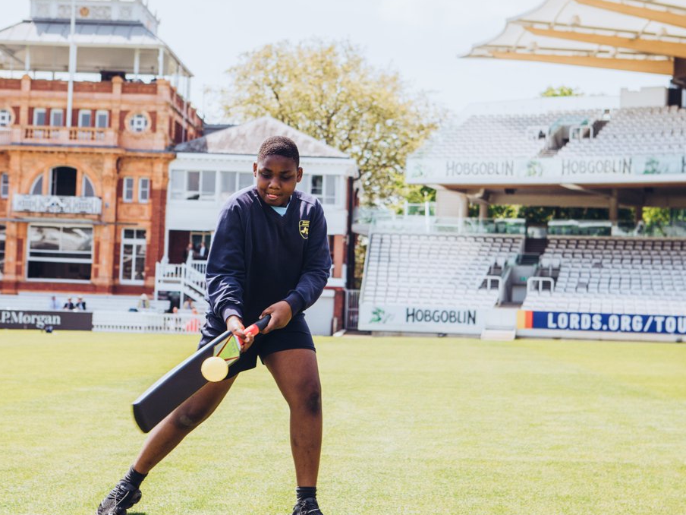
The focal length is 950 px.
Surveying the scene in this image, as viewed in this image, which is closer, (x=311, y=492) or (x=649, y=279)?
(x=311, y=492)

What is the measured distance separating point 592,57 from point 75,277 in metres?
27.1

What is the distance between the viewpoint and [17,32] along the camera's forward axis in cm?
4733

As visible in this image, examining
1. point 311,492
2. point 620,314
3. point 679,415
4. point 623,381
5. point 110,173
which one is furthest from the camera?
point 110,173

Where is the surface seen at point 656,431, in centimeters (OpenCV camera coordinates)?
(317, 175, 959)

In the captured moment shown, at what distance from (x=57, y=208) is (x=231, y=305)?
41230 millimetres

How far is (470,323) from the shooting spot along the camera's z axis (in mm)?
37471

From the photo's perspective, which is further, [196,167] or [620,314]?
[196,167]

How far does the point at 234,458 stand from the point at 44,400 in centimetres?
458

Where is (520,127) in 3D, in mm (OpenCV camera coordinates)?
(8930, -6520, 47885)

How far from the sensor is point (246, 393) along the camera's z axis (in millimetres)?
12663

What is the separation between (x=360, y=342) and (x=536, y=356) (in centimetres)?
873

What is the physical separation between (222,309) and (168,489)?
1.68m

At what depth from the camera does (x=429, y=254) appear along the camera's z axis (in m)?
43.0

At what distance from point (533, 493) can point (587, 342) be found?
27.7 metres

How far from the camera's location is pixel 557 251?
4169 cm

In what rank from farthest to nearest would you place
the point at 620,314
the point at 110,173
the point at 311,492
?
the point at 110,173, the point at 620,314, the point at 311,492

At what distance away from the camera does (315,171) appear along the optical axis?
44.9 metres

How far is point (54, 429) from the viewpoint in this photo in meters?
8.90

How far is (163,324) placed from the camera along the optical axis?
113ft

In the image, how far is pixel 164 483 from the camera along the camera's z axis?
6557 mm

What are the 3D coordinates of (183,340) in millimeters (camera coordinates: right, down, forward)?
(-4782, 2489, 28748)
